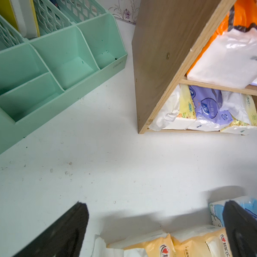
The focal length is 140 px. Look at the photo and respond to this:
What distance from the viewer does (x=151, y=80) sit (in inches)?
9.34

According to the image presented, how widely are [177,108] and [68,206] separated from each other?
0.238 m

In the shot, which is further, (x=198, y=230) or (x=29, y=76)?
(x=29, y=76)

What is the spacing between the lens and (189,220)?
0.264 metres

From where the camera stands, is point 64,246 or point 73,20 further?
point 73,20

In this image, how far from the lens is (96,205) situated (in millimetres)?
255

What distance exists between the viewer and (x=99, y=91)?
337 mm

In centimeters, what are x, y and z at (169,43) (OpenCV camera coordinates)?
(5.2, -10.1, 17.3)

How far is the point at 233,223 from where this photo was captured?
0.074 meters

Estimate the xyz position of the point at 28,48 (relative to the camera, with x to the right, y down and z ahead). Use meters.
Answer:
(-0.142, -0.111, 0.245)

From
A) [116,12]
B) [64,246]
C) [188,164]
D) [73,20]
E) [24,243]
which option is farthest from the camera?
[116,12]

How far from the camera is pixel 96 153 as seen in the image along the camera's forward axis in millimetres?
286

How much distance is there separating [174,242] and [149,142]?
6.67 inches

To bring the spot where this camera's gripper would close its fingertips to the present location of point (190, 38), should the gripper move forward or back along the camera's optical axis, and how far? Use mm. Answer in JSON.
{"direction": "forward", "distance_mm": 33}

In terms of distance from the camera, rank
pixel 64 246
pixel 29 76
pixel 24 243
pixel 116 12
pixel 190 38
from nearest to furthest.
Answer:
pixel 64 246, pixel 190 38, pixel 24 243, pixel 29 76, pixel 116 12

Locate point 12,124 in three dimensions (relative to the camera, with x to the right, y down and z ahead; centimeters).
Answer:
(-15.7, -0.6, 23.7)

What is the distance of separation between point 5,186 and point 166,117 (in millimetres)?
260

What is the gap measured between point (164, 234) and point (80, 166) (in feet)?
0.568

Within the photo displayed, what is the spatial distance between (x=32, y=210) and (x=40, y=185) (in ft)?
0.107

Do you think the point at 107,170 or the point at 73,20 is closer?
the point at 107,170

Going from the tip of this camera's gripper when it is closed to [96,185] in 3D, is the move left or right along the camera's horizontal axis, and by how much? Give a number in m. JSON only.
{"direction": "left", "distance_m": 0.070}

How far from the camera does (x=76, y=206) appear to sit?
0.096 m

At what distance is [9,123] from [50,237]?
0.679 ft

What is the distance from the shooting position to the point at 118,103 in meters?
0.333

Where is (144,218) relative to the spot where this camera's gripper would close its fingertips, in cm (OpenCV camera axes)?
(1.1, 9.9, 16.2)

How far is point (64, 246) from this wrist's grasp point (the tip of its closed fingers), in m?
0.053

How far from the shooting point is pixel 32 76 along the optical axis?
283mm
